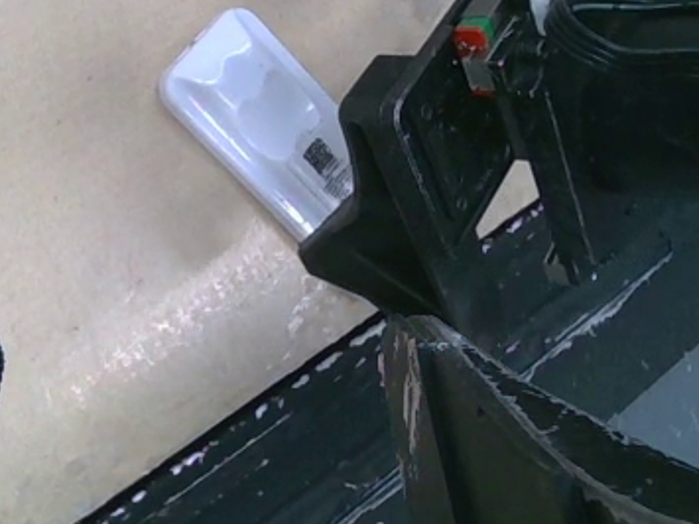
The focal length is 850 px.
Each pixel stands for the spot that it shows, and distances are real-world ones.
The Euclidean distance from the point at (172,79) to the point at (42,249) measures 3.0 inches.
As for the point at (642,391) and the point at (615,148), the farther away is the point at (642,391).
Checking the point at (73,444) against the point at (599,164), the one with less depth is the point at (599,164).
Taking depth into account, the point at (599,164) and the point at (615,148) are 0.3 inches apart.
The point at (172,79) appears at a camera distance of 11.7 inches.
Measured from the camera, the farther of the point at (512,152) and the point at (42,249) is the point at (42,249).
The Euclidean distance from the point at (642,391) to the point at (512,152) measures 9.9 inches.
